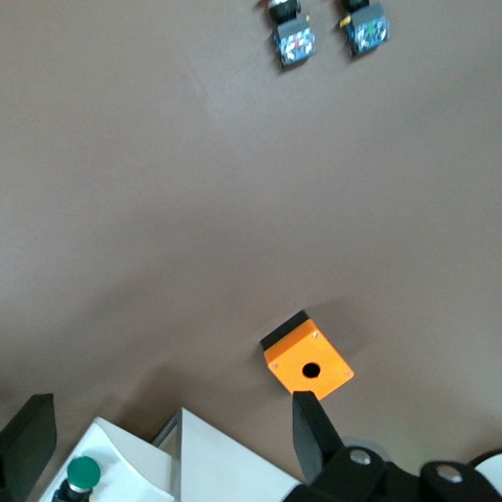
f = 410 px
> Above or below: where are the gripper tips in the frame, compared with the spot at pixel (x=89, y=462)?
In the frame, the gripper tips are above the spot at pixel (x=89, y=462).
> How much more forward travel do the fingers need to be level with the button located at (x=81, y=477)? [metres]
Something like 0.286 m.
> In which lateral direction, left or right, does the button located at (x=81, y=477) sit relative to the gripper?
Left, judging by the image.
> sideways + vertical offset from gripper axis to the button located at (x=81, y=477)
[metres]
It's 0.127 m left and 0.240 m down.
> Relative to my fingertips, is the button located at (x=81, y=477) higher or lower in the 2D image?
The button located at (x=81, y=477) is lower in the 2D image.
